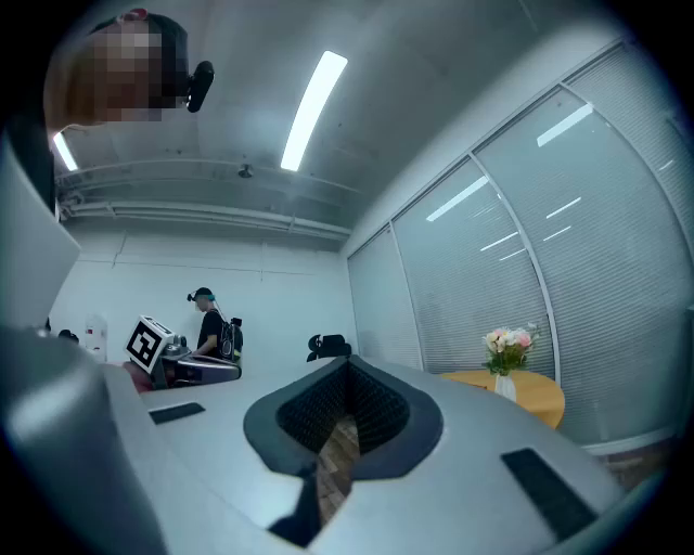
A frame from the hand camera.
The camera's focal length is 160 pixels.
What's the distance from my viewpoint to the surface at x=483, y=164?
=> 3.0 ft
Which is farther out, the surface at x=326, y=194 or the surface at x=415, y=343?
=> the surface at x=326, y=194
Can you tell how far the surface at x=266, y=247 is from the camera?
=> 7.8 ft
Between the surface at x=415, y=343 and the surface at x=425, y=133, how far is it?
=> 7.3 ft
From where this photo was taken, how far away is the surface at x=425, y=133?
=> 4.4 ft
